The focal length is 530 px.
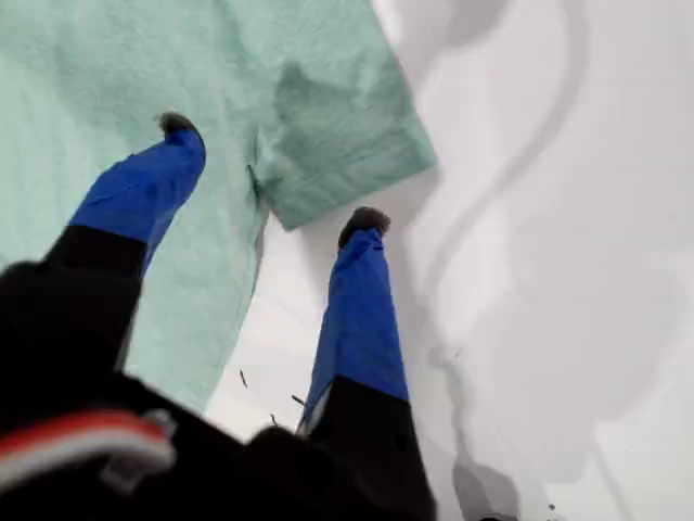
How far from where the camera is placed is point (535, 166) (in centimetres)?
25.4

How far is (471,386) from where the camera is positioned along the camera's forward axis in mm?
301

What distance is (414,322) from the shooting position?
298 mm

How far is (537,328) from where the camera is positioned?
280mm

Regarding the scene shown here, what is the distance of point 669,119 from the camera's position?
227 mm

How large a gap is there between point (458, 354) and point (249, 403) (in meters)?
0.14

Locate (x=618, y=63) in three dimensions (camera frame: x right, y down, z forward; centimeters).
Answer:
(11.6, -8.3, 22.6)

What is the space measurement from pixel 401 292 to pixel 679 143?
14.5cm

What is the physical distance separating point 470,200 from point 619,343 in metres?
0.10

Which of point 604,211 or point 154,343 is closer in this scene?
point 604,211

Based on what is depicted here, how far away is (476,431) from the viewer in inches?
12.18

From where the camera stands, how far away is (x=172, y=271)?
32.5 centimetres

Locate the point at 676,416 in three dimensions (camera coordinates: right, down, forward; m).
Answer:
(0.169, 0.078, 0.272)

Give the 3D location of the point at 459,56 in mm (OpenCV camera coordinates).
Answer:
(53, -94, 246)

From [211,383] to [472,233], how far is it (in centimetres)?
19.9

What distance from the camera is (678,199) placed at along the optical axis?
0.776 feet

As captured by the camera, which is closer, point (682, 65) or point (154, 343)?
point (682, 65)

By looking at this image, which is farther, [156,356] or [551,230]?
[156,356]

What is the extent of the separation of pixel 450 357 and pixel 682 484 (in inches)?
5.37

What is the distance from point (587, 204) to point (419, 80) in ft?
0.32

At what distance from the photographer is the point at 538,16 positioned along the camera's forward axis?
0.748 ft
